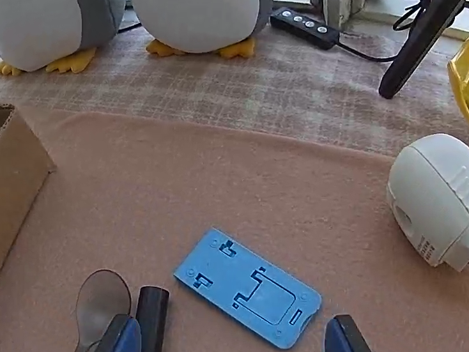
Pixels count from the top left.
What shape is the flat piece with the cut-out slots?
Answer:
Rectangular with rounded corners at one end
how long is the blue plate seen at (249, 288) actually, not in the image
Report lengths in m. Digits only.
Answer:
0.077
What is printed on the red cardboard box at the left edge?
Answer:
The cardboard box is brown, not red.
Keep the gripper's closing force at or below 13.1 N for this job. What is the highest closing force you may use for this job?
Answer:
The highest closing force I may use is 13.1 N.
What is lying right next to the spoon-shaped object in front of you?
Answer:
A short black cylindrical object is next to it.
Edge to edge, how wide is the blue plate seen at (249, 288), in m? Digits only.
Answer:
0.037
